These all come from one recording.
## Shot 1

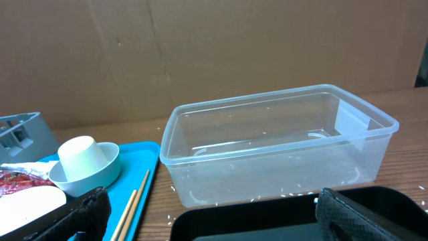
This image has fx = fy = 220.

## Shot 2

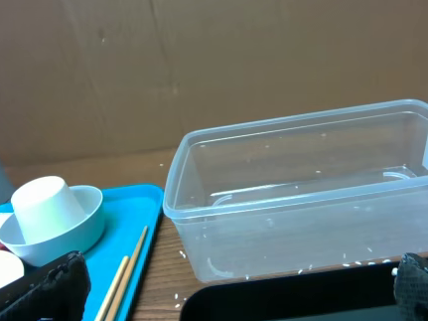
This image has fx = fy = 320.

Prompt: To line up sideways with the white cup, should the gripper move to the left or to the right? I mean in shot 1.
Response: left

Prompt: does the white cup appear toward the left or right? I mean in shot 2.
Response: left

